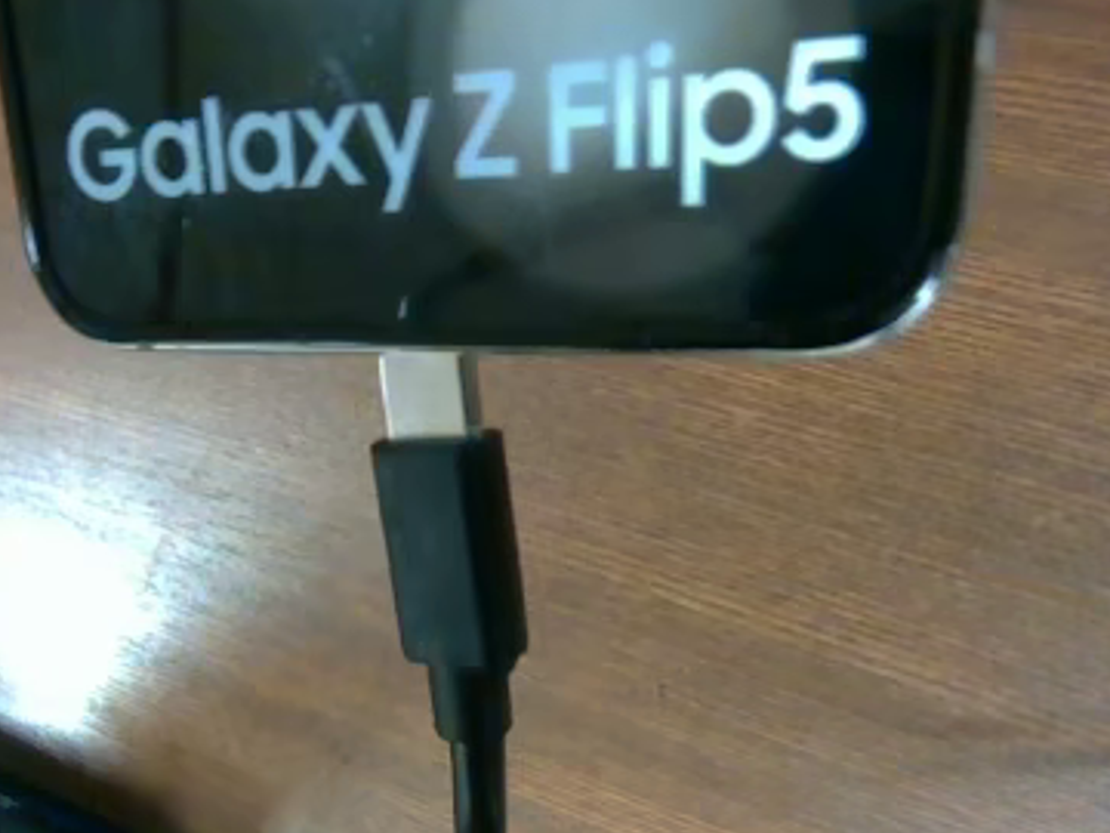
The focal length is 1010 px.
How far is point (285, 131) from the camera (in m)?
0.070
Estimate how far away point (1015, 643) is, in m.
0.263
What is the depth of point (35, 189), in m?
0.078
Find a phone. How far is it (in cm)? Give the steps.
Pixel: (356, 161)
Endpoints: (16, 165), (969, 165)
Apparent size = 969 - 16 = 953 px
Physical size ≈ 6.8 cm
Depth = focal length · physical size / apparent size = 1010 · 6.8 / 953 = 7.2 cm
